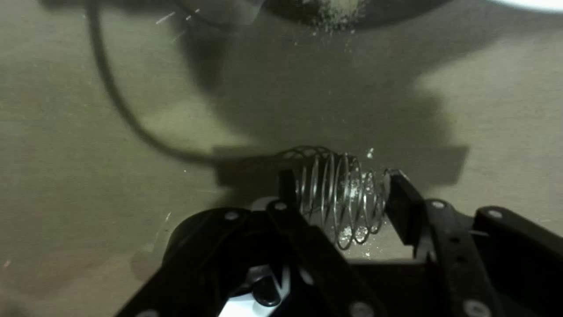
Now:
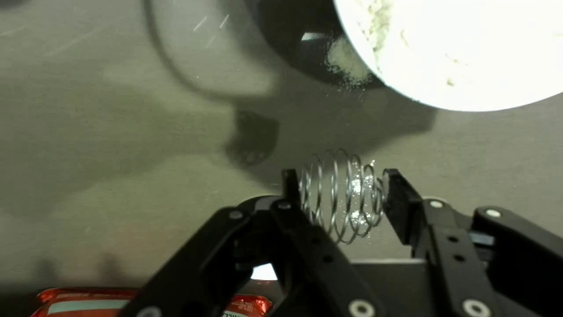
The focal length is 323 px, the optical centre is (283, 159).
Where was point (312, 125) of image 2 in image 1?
[277, 94]
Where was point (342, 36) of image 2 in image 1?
out of view
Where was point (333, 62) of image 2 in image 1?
out of view
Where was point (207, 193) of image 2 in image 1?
[132, 207]
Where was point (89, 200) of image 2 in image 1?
out of view
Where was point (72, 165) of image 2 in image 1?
out of view
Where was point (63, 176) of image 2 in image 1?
out of view
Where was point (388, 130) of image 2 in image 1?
[392, 100]
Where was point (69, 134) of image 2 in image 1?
out of view
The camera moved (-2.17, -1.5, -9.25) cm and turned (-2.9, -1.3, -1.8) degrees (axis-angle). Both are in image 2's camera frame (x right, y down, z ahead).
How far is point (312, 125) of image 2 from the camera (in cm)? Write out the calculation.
Match in image 1: (277, 94)
Lens distortion: small
Without the rotation = (277, 94) rotated by (2.9, 1.3, 1.8) degrees = (287, 77)
Shift in y = 77 - 125 = -48 px
Pixels from centre = 77 - 159 = -82 px
Depth = (focal length × move down - pixels from centre × move ahead) / shift = (323 × (-1.5) - (-82) × (-9.25)) / (-48) = (-484.5 - 758.5) / (-48) = -1243 / (-48) = 25.9 cm
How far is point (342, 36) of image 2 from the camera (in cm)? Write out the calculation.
Match in image 1: out of view, so can't triangulate
Estimated depth ≈ 21.9 cm
